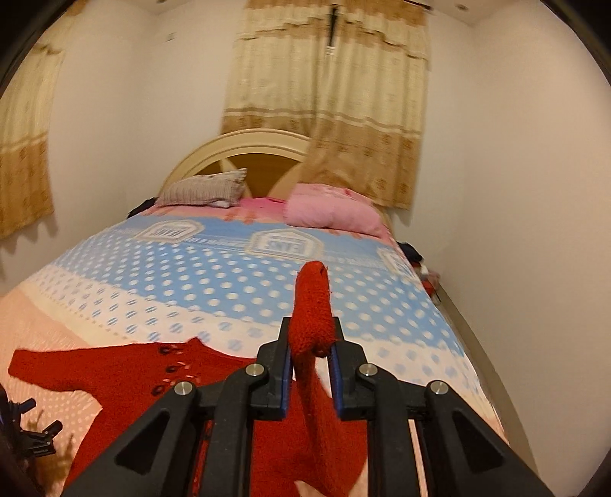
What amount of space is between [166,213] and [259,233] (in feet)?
2.327

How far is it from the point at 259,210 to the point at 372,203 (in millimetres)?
805

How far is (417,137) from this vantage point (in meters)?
1.411

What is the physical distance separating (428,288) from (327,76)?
1846 millimetres

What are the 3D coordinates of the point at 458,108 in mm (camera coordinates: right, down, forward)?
(1198, -1243, 1281)

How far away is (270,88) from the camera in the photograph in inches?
54.45

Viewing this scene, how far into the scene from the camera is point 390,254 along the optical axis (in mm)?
1057

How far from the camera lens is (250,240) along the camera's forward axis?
3.232ft

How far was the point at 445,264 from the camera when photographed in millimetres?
1818

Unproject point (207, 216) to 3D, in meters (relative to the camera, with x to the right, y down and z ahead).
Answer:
(-0.578, -0.274, 1.250)

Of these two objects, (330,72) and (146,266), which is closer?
(146,266)

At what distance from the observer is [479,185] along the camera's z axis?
1.294 metres

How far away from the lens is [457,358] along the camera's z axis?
48.5cm

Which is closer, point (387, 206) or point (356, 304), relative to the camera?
point (356, 304)

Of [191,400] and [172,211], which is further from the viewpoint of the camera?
[172,211]

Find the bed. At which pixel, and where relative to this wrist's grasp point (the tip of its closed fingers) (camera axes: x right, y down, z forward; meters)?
(228,275), offset (-0.248, 0.001, 0.582)

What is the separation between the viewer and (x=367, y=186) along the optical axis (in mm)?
1578

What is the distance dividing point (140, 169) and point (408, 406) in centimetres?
250.2

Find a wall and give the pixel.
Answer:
(515, 229)
